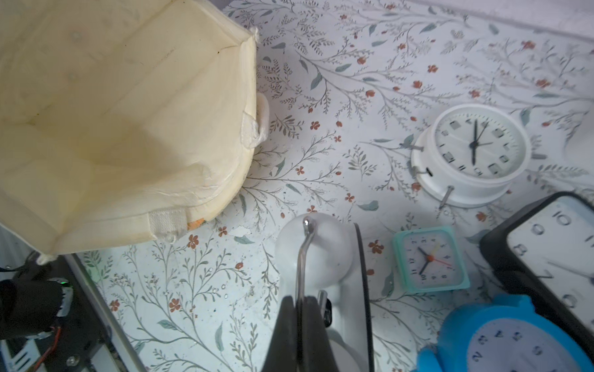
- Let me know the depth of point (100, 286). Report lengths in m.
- 0.330 m
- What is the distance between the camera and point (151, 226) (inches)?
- 10.1 in
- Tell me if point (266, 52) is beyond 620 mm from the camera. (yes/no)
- no
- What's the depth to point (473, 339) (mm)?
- 206 mm
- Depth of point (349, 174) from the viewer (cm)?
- 32.3 cm
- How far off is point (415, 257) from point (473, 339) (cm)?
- 7.9 cm
